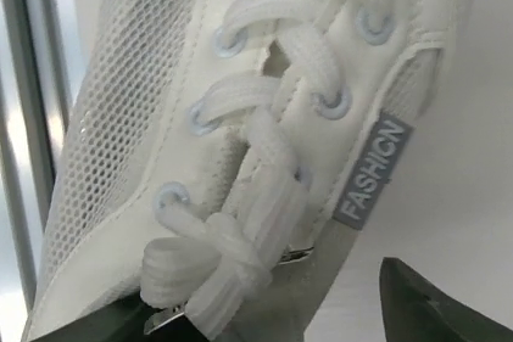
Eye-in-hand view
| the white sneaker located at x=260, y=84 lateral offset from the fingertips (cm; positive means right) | -0.5 |
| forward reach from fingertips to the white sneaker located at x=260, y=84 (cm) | 0.6 |
